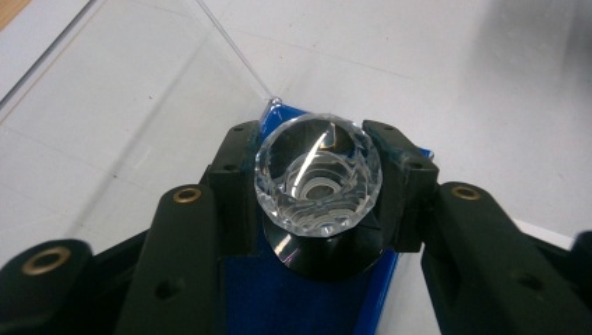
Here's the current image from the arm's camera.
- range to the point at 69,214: 0.165 m
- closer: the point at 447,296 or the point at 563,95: The point at 447,296
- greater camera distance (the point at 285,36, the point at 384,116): The point at 285,36
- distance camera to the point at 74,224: 0.163 m
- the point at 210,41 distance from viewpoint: 0.203 m
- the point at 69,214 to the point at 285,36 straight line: 0.166 m
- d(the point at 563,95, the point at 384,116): 0.098 m
